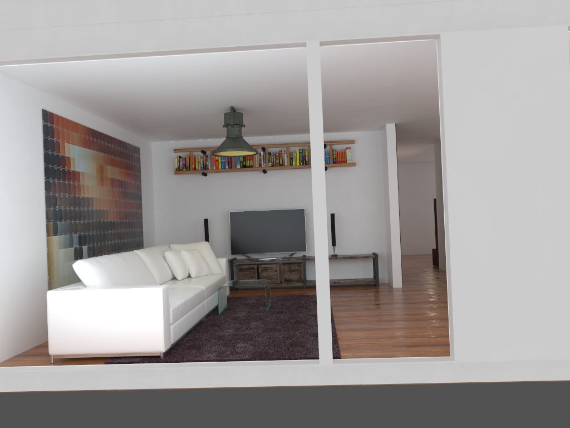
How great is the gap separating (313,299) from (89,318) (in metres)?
3.27

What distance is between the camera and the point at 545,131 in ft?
10.2

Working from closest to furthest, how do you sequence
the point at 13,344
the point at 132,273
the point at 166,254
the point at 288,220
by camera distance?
1. the point at 13,344
2. the point at 132,273
3. the point at 166,254
4. the point at 288,220

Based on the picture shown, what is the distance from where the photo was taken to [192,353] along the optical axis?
13.6 ft

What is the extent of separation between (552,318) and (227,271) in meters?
4.63

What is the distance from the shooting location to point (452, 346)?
10.4 feet

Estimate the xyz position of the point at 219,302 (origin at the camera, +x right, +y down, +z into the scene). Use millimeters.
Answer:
(-776, 1053, 5856)

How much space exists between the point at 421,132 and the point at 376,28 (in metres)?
5.54

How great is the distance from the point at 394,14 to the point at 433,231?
10.9 m

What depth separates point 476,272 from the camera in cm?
313

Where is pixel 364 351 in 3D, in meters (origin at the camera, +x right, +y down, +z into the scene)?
(0.65, 1.13, 4.06)

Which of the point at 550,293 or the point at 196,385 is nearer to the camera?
the point at 550,293

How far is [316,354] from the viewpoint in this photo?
3948mm

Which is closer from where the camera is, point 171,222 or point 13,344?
point 13,344

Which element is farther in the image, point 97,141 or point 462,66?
point 97,141

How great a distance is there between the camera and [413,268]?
33.3 ft

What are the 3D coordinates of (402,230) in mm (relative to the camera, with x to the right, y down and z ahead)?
(3241, 452, 13589)

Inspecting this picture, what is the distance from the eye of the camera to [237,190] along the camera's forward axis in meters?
8.25

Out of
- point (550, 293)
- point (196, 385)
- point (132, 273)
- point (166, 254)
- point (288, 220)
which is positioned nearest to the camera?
point (550, 293)

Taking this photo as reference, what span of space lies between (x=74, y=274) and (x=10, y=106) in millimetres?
1942

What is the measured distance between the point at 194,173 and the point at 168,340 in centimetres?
440

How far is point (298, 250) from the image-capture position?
7.99 m

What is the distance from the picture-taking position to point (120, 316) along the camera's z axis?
4.02 metres
